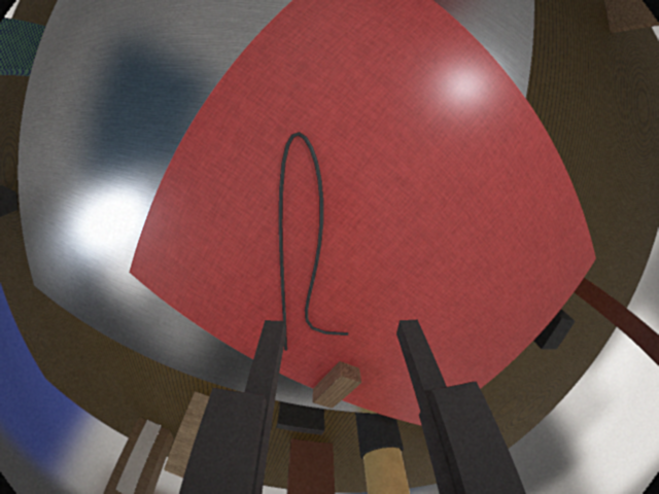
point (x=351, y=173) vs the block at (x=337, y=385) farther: the block at (x=337, y=385)
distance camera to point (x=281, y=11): 14.8 centimetres
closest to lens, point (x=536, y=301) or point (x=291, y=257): point (x=291, y=257)
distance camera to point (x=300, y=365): 28.5 centimetres
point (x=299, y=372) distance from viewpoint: 28.9 centimetres
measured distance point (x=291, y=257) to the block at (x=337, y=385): 16.5 centimetres
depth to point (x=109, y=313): 25.9 centimetres
